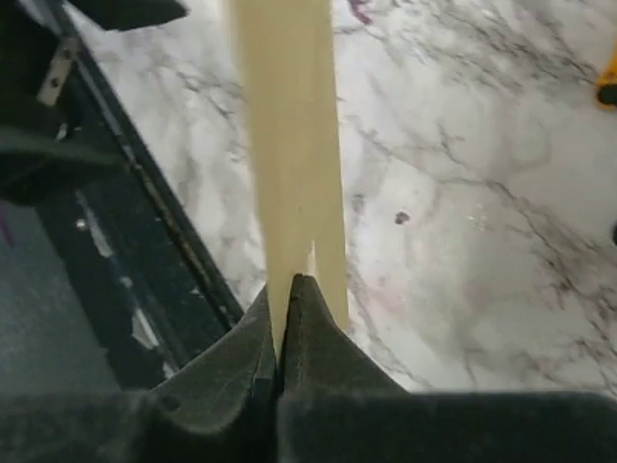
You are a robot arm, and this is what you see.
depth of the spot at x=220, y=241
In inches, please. Approximately 18.4 inches
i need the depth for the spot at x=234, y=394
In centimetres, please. Approximately 7.9 centimetres
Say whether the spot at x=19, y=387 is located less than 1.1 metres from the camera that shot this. Yes
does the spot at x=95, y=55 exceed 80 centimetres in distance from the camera No
